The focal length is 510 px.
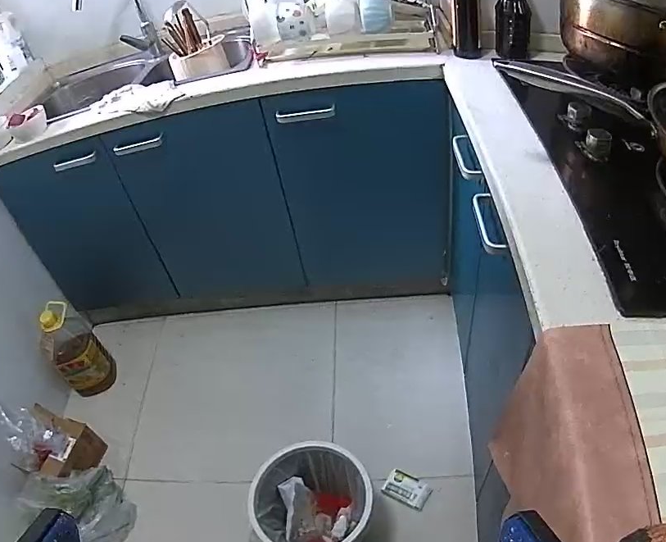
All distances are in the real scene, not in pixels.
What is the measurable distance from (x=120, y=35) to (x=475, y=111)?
123.5cm

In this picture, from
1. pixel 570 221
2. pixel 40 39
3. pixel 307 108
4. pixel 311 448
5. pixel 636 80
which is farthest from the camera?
pixel 40 39

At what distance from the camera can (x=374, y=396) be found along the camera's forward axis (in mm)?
1356

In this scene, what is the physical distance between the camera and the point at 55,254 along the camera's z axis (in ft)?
4.699

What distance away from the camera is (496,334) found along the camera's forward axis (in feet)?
2.677

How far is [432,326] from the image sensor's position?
58.81 inches

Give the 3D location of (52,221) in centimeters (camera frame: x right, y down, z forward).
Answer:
(-81.5, -17.6, 133.1)

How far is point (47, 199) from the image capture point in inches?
49.90

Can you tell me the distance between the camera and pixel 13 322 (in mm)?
1276

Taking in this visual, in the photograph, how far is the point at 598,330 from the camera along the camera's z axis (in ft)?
1.619

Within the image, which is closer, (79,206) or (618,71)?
(618,71)

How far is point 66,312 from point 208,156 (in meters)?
0.654

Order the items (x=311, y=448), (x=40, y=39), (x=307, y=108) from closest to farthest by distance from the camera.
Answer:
(x=311, y=448), (x=307, y=108), (x=40, y=39)

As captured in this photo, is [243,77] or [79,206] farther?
[79,206]

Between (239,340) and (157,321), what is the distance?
33.0 centimetres

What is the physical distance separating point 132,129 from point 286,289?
67.7 centimetres

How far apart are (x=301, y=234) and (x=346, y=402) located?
476mm

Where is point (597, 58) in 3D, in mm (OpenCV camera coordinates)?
(475, -402, 770)

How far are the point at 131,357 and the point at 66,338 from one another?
274mm

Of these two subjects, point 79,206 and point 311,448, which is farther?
point 79,206

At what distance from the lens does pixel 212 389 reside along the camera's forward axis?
1442 millimetres

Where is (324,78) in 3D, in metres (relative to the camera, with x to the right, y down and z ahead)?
(-0.011, -0.425, 1.059)

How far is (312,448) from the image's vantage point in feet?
3.271
